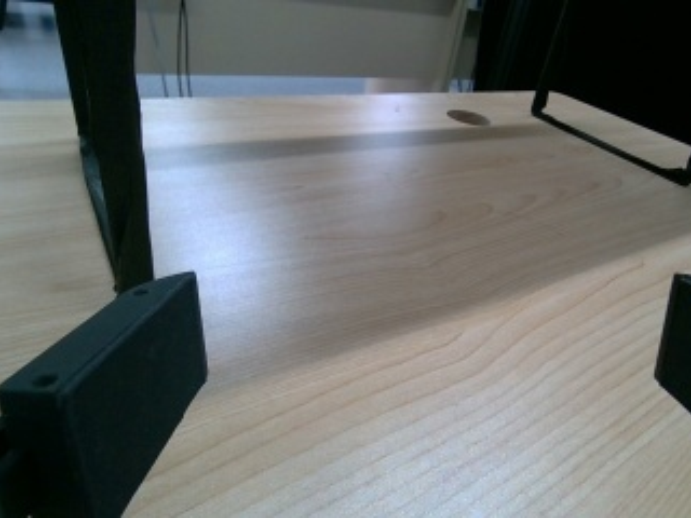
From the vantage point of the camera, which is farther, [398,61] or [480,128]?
[398,61]

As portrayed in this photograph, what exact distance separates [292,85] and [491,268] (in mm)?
1527

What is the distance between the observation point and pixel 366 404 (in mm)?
171

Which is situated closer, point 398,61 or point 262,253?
point 262,253

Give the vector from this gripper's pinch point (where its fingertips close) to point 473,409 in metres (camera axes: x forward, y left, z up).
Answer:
(0.061, -0.029, -0.049)

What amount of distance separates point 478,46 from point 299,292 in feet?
5.734

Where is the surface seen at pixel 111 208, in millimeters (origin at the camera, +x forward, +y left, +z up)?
(175, 83, 18)

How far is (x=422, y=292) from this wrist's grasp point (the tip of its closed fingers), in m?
0.119

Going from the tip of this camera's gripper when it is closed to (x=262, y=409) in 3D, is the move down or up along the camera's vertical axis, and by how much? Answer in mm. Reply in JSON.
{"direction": "down", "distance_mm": 45}

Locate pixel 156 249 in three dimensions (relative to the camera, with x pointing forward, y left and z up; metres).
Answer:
(0.239, 0.092, 0.005)

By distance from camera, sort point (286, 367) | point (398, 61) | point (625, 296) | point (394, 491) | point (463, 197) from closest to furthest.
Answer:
point (394, 491), point (286, 367), point (625, 296), point (463, 197), point (398, 61)

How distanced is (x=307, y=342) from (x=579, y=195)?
0.263 meters

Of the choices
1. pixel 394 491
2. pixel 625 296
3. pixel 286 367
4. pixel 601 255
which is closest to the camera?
pixel 394 491

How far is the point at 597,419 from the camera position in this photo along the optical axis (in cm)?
17.3

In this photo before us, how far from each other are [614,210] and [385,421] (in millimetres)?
267

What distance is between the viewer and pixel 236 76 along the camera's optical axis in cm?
150.8

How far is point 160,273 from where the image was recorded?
0.737 ft

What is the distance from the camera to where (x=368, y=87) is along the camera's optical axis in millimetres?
1704

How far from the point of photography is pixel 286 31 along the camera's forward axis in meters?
1.475

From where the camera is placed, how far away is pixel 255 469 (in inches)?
5.80

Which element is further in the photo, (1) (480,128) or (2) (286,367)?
(1) (480,128)

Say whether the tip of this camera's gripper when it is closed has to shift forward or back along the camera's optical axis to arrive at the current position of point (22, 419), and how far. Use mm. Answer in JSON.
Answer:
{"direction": "back", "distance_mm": 53}

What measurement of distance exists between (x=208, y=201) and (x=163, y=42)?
129.6cm

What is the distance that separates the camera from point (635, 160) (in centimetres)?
42.6

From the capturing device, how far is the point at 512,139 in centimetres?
44.0

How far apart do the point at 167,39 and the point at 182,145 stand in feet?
3.981

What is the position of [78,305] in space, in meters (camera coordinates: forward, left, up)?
(0.202, 0.109, -0.019)
